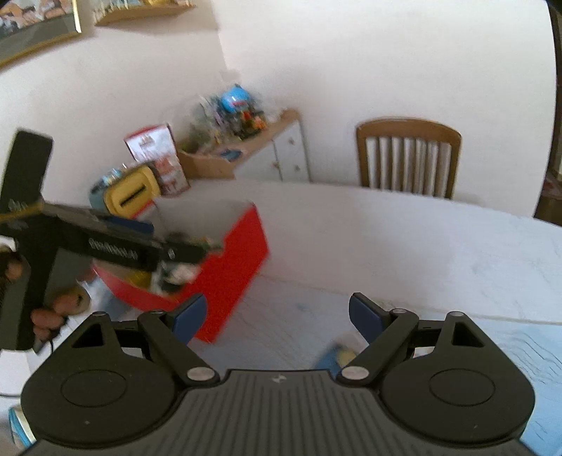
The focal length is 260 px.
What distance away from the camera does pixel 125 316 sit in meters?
0.425

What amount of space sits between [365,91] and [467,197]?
717 millimetres

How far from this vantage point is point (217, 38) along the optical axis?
105.0 cm

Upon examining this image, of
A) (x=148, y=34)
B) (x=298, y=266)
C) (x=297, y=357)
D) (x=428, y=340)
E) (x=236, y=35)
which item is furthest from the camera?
(x=236, y=35)

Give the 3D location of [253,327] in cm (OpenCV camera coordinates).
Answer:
(-3.6, 13.7, 36.9)

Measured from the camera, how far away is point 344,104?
42.54 inches

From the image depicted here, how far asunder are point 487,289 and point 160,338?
17.48 inches

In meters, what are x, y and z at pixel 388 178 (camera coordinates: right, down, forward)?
(0.500, -0.255, 1.099)

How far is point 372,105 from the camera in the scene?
1.023 m

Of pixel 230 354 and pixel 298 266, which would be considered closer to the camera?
pixel 230 354

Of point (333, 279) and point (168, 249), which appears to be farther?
point (333, 279)

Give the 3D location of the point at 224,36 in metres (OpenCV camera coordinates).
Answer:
(-0.277, -1.019, 1.049)

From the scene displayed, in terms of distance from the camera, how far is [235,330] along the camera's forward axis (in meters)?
0.370

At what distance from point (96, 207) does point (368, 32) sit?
3.931 ft

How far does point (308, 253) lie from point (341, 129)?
91.3 cm

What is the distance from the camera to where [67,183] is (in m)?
0.618

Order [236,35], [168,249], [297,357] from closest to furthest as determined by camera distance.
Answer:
1. [168,249]
2. [297,357]
3. [236,35]

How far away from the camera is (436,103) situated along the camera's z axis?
875 millimetres

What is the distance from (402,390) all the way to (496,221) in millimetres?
568

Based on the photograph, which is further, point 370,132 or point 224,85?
point 224,85

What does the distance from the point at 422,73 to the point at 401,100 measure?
16.6 cm

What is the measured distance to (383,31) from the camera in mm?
773

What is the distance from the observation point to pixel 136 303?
40.0cm
